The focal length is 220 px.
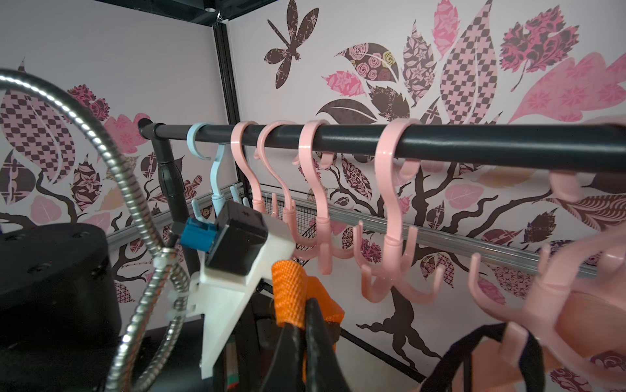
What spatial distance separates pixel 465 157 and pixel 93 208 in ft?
2.349

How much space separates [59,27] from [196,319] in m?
0.636

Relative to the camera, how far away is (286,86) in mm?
628

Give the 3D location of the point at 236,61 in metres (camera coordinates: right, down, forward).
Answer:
(-0.220, -0.378, 0.705)

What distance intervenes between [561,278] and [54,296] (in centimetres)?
24.1

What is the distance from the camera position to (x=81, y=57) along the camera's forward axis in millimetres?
468

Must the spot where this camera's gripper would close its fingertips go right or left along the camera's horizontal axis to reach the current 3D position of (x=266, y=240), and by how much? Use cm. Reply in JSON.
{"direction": "left", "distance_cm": 2.3}

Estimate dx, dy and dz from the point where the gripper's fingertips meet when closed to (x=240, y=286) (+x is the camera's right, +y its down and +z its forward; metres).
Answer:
(-0.038, 0.002, 0.032)

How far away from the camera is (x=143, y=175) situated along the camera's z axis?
0.593 metres

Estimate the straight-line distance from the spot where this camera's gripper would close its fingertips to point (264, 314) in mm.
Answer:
88

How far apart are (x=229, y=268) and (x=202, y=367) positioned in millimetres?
66

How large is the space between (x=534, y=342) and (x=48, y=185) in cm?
74.4

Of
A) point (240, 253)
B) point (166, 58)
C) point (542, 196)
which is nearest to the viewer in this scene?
point (240, 253)

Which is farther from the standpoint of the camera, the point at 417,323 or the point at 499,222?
the point at 417,323

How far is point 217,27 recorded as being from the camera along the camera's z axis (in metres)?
0.678

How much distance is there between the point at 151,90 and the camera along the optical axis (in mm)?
579

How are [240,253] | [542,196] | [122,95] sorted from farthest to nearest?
[122,95] > [542,196] > [240,253]

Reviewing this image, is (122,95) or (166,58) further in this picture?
(166,58)

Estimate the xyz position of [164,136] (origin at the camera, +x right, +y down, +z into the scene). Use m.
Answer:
(-0.197, -0.068, 0.307)

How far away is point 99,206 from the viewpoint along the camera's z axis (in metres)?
0.529

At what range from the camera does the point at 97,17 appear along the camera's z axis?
47.9 centimetres

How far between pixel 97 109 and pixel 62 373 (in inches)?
23.18

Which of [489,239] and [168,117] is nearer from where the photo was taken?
[489,239]

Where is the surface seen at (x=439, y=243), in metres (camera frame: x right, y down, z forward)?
(0.309, 0.117, 0.502)

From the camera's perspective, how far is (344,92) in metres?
0.541

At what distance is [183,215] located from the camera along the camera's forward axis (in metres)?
0.364

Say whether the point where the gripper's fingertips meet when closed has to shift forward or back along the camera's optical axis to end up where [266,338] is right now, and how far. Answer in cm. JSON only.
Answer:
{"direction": "forward", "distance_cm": 5.4}
